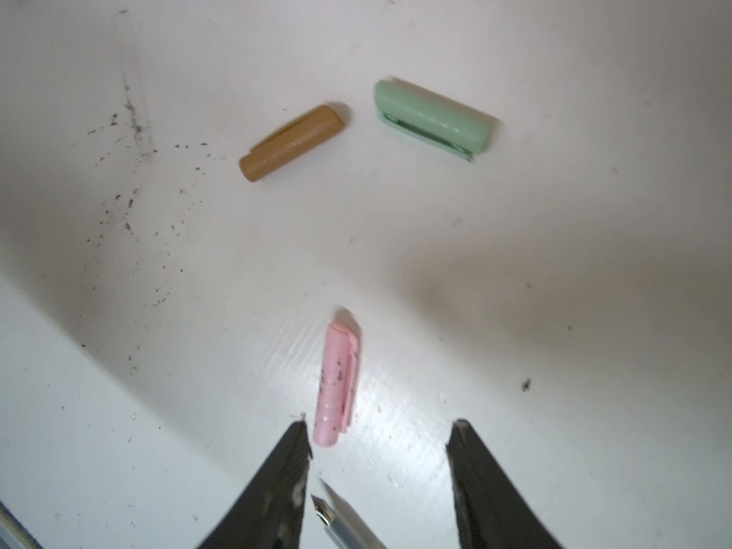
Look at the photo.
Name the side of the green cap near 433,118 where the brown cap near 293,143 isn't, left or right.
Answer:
Right
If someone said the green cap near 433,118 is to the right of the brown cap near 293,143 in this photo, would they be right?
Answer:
Yes
